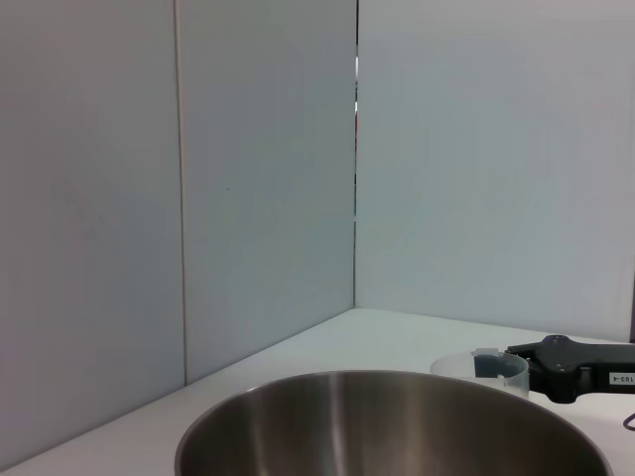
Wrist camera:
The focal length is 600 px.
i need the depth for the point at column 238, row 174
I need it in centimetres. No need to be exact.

69

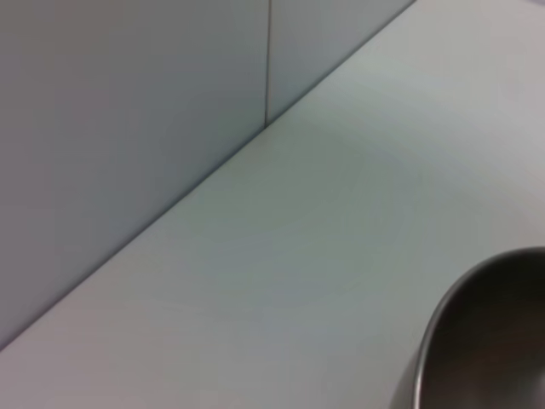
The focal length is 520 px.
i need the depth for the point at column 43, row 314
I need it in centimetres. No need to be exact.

33

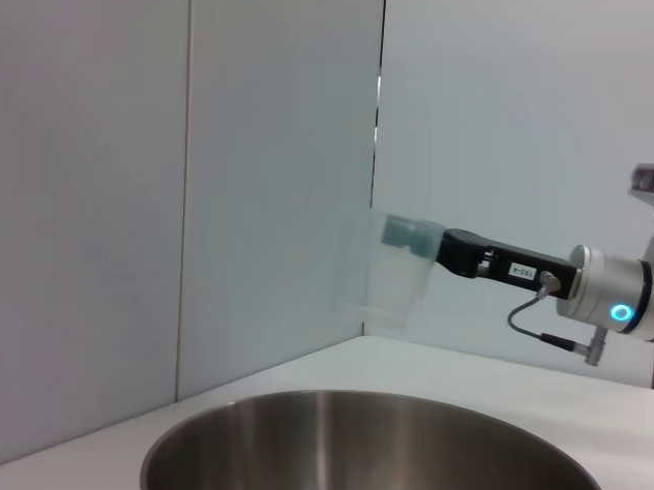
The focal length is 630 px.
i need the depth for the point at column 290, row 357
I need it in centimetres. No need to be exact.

80

